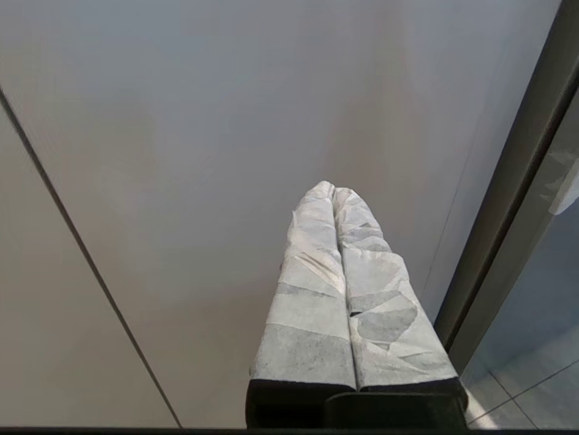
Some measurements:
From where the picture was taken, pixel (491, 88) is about 46 centimetres away.
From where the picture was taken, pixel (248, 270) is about 49 centimetres away.
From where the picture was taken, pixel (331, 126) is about 40 centimetres away.
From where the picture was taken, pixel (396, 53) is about 38 centimetres away.
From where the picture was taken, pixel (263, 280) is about 52 centimetres away.
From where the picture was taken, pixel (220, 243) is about 45 centimetres away.
